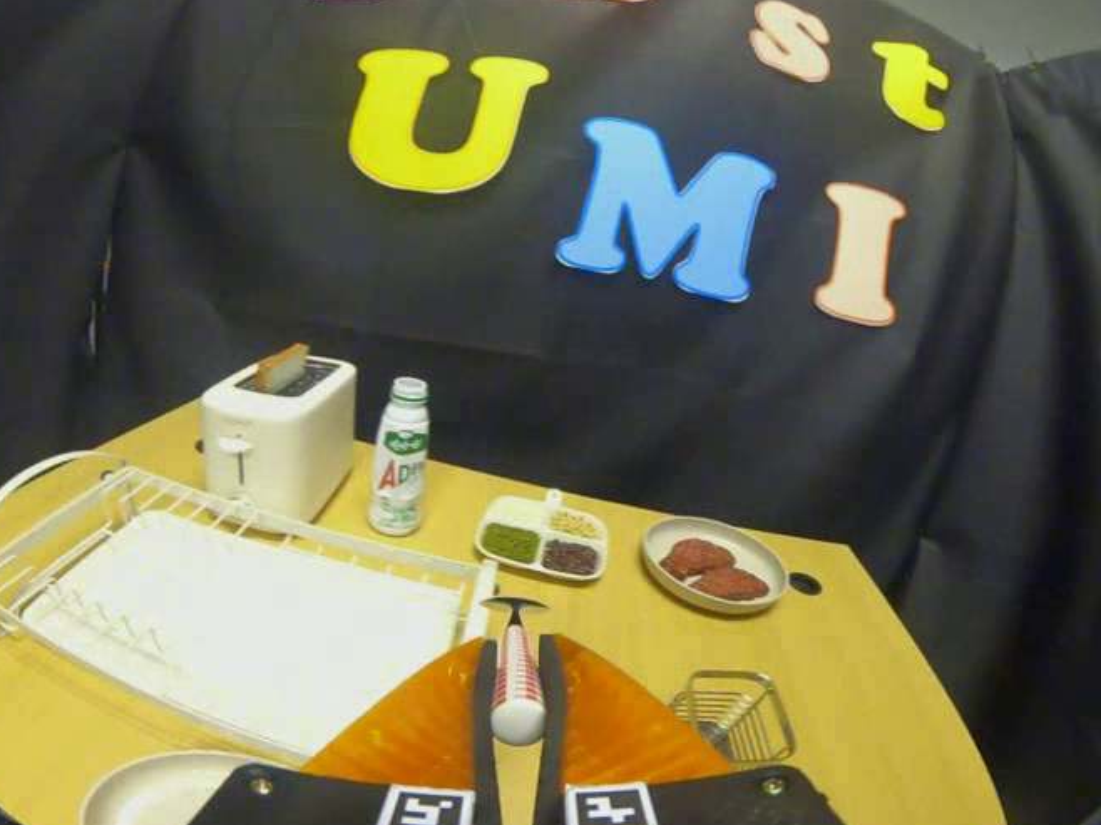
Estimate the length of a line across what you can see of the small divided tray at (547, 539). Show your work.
Actual size: about 15.9 cm
Edge pixels: (483, 517), (607, 545)
Size in pixels = sqrt((607 - 483)^2 + (545 - 517)^2) = 127 px
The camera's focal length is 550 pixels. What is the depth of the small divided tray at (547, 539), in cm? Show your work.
Depth = focal length * actual size / size in pixels = 550 * 15.9 / 127 = 68.9 cm
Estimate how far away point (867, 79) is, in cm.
70.1
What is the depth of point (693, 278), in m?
0.861
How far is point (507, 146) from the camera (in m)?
0.784
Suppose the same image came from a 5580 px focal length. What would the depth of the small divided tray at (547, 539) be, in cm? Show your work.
Depth = focal length * actual size / size in pixels = 5580 * 15.9 / 127 = 698.6 cm
